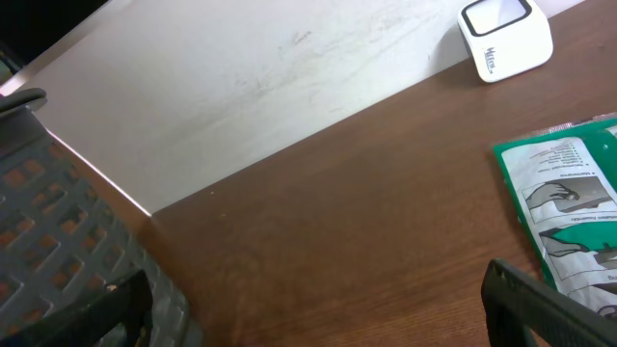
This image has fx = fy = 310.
To grasp the packet, the jaws have to slide right.
Projected onto the approach axis, the distance from the fingertips to the packet comes to 17.0cm.
